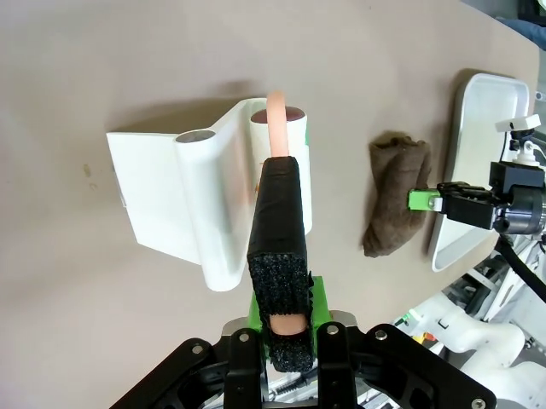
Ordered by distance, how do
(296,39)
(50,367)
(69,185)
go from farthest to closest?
1. (50,367)
2. (296,39)
3. (69,185)

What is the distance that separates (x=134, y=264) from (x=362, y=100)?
285 mm

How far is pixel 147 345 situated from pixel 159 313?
54 mm

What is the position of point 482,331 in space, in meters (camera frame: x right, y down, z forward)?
(0.575, 0.314, 0.704)

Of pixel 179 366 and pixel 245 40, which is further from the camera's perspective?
pixel 245 40

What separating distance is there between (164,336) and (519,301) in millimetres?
3535

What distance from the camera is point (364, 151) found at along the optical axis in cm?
33.9

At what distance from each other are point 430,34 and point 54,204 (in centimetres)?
44.3

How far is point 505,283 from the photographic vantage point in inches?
65.02

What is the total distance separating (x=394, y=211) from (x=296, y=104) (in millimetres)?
177

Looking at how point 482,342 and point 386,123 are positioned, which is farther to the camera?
point 482,342

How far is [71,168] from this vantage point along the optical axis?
203 mm

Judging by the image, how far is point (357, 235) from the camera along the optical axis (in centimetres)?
40.2

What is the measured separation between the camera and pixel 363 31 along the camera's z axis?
264mm

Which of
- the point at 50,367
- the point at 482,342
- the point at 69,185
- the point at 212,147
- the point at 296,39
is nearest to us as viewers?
the point at 212,147

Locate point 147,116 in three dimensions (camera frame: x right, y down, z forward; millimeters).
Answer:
(-103, -81, 216)

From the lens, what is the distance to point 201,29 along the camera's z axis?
7.94 inches

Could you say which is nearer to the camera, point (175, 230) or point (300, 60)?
point (175, 230)

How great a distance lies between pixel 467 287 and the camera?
205.2 cm

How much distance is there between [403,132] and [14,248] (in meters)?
0.443

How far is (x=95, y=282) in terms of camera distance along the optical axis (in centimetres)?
25.6

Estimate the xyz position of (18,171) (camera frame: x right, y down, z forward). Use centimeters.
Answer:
(-20.7, -3.9, 17.8)

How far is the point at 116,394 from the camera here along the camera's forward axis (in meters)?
0.336
